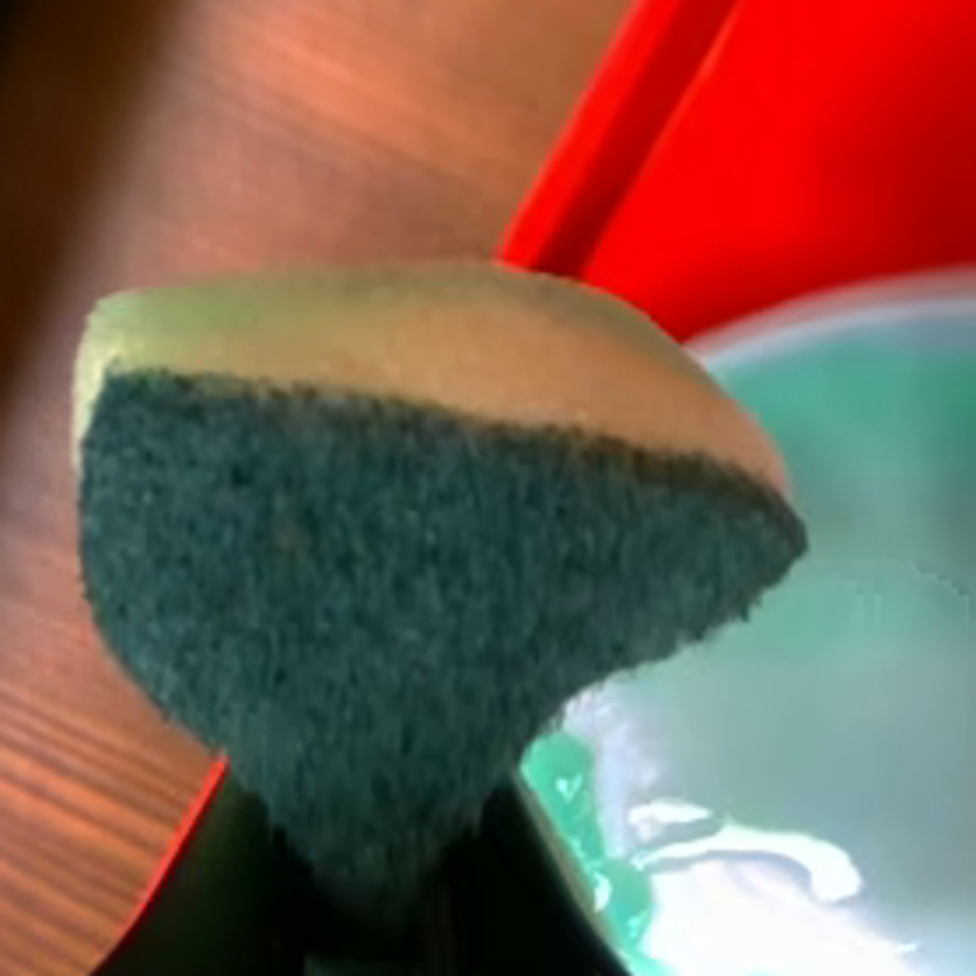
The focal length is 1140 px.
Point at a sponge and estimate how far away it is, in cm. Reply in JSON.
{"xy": [435, 508], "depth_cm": 6.6}
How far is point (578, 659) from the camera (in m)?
0.070
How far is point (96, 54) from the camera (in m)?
0.170
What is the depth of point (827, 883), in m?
0.193
